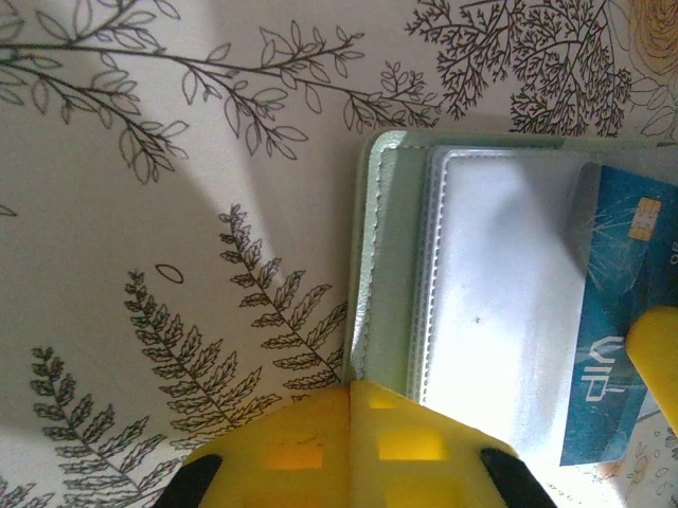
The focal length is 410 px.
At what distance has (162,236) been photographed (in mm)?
70

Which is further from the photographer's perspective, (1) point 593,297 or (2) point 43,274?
(1) point 593,297

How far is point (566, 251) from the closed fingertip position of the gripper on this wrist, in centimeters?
6.5

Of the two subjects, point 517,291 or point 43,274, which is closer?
point 43,274

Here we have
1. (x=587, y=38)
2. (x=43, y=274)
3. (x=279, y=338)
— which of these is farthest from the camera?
(x=587, y=38)

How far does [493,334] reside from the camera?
10.0cm

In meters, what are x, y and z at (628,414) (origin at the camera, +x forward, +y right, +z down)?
(0.126, 0.088, 0.049)

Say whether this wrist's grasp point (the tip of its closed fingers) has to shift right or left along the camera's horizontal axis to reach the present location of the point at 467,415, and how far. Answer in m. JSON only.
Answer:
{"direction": "right", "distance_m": 0.030}

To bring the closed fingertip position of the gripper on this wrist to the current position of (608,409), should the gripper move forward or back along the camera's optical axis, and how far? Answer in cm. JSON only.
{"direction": "forward", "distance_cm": 2.9}

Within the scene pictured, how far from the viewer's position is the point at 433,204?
8.6 centimetres

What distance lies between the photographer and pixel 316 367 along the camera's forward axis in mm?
89

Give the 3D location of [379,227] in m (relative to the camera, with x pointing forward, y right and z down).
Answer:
(0.086, 0.008, -0.006)

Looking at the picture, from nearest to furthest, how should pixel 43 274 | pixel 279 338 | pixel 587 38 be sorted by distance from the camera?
pixel 43 274 → pixel 279 338 → pixel 587 38

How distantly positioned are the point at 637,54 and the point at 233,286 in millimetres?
128

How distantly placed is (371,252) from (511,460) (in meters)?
0.045

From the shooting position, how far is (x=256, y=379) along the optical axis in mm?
84

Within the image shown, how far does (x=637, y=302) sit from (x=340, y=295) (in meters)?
0.087

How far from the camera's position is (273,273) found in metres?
0.080

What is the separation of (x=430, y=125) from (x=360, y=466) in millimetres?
68

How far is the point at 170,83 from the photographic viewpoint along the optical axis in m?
0.065

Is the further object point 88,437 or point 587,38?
point 587,38

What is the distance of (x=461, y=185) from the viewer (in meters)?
0.087

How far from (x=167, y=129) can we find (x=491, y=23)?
0.073 m

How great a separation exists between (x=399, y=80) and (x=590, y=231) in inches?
2.43

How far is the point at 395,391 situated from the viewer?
9.6cm

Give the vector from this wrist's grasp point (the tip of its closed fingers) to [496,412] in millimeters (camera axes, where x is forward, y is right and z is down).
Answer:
(14, 39, 7)

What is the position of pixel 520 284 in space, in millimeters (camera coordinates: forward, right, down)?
(99, 43, 7)
